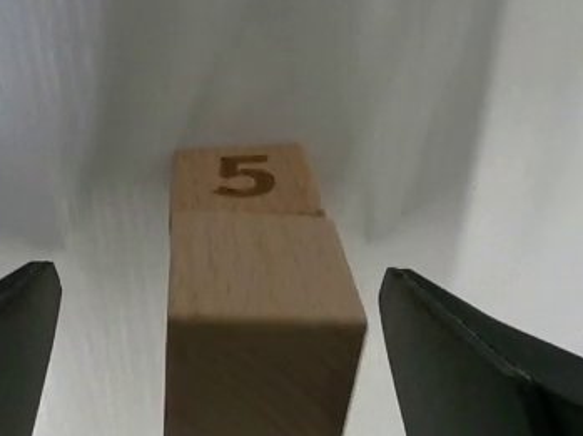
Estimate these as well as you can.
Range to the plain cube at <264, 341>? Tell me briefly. Roughly 101 millimeters.
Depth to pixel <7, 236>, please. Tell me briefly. Roughly 152 millimeters from the viewpoint.
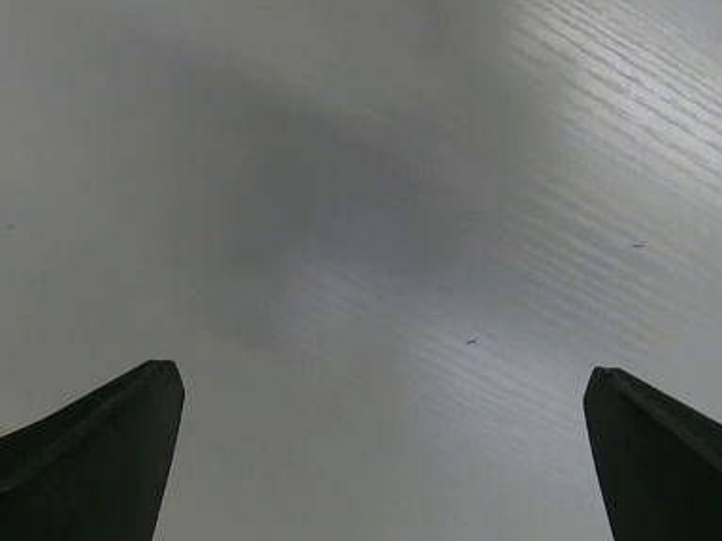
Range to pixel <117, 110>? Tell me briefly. Roughly 259 millimeters.
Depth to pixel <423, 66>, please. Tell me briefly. Roughly 238 millimeters from the viewpoint.
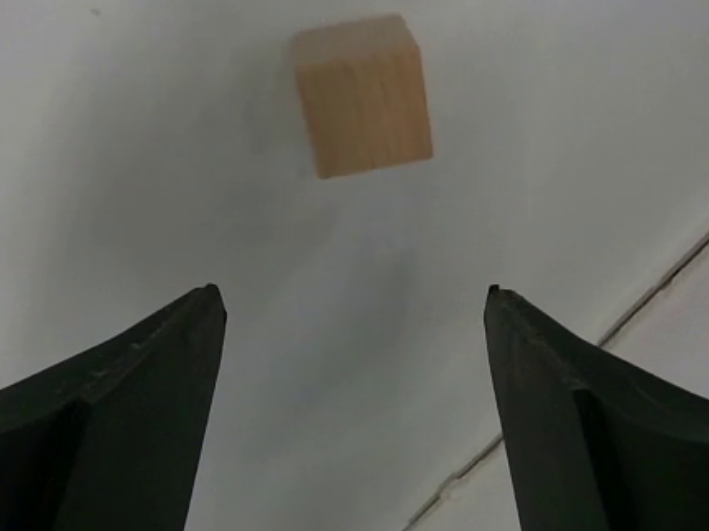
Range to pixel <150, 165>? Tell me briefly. Roughly 185 millimeters.
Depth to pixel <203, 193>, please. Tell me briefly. Roughly 192 millimeters from the viewpoint.
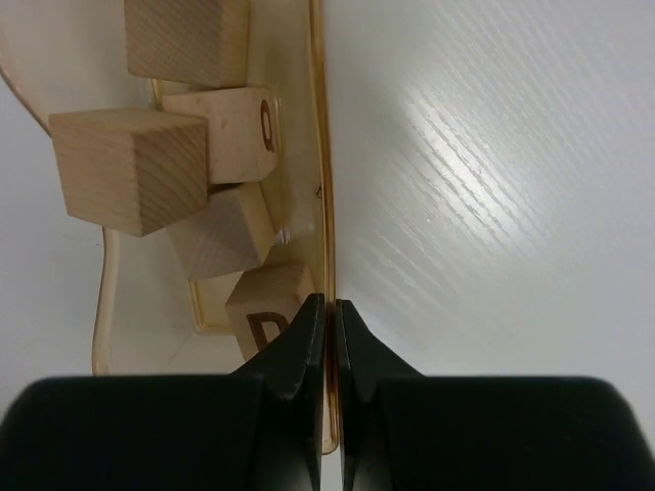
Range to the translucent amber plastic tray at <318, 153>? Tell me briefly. Roughly 160 millimeters.
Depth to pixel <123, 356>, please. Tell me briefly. Roughly 205 millimeters from the viewpoint.
